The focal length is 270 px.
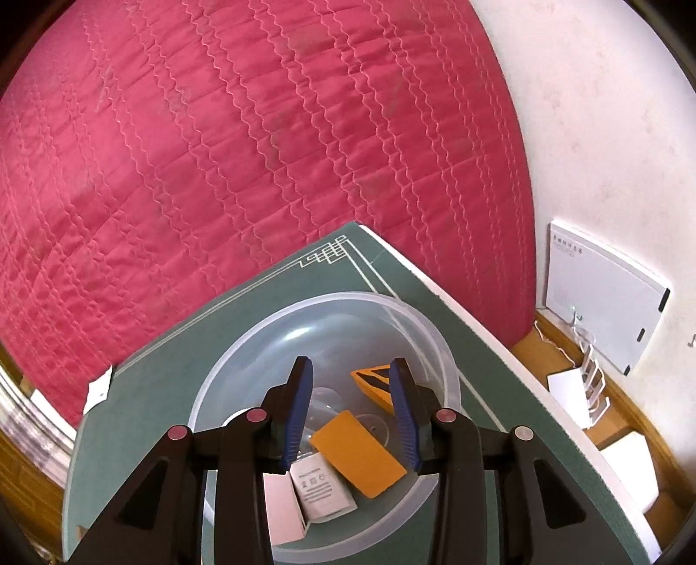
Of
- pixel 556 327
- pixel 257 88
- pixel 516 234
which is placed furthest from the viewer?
pixel 556 327

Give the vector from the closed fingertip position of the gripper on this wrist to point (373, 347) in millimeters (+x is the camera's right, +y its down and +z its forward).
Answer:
(20, 9, 98)

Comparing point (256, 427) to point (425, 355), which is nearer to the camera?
point (256, 427)

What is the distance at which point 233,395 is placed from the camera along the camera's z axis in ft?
0.745

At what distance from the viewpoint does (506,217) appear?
561 millimetres

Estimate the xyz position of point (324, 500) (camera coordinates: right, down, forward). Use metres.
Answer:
(-0.014, 0.120, 0.121)

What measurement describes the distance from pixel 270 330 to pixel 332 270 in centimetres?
13.7

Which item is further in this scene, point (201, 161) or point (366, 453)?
point (201, 161)

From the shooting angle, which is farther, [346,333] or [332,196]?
[332,196]

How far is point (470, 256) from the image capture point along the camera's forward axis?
0.580 m

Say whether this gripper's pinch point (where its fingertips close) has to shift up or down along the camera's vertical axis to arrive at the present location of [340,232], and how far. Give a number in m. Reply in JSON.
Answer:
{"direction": "up", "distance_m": 0.142}

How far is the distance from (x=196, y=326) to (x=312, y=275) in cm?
22.7

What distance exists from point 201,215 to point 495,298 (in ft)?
2.424

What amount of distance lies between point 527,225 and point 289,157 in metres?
0.627

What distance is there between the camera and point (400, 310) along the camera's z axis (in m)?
0.206

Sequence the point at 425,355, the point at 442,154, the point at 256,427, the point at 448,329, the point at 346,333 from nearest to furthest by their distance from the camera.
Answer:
the point at 256,427 < the point at 425,355 < the point at 448,329 < the point at 346,333 < the point at 442,154

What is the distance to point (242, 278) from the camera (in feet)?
1.525

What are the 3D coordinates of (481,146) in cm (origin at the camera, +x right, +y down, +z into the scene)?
(28.6, -31.8, 46.2)

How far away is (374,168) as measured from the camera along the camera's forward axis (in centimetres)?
44.1

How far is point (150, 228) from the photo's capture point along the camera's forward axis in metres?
0.373

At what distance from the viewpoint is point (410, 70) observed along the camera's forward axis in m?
0.358

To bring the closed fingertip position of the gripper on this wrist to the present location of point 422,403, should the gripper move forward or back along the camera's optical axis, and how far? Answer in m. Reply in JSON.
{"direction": "back", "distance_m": 0.047}

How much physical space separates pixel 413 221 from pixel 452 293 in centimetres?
21.8

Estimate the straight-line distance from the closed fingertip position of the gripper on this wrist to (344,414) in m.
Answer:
0.036

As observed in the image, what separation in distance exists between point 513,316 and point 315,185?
2.373 feet

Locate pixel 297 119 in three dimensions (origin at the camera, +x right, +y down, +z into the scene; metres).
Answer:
(-0.084, -0.287, 0.366)

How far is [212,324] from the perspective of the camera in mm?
385
